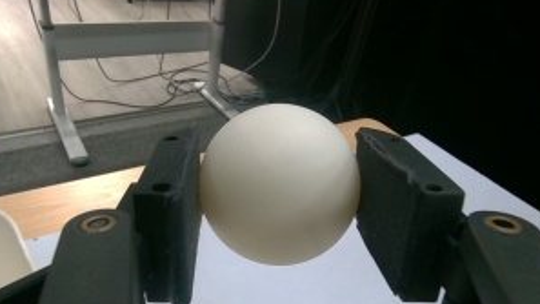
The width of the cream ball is 0.044 m.
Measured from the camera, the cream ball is 0.101 m away.
